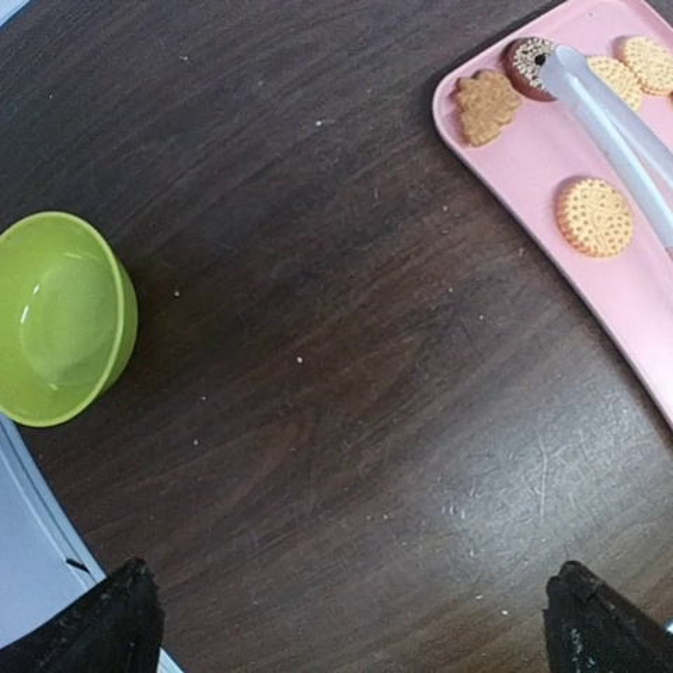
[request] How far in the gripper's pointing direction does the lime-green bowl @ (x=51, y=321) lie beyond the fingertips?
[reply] 169 millimetres.
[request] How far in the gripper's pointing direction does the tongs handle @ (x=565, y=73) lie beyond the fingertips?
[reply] 195 millimetres.
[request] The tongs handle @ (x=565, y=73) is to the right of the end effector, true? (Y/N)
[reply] Y.
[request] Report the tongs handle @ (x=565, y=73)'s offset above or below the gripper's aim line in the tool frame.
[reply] Up: 139 millimetres.
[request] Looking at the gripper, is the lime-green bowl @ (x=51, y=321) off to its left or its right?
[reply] Left.
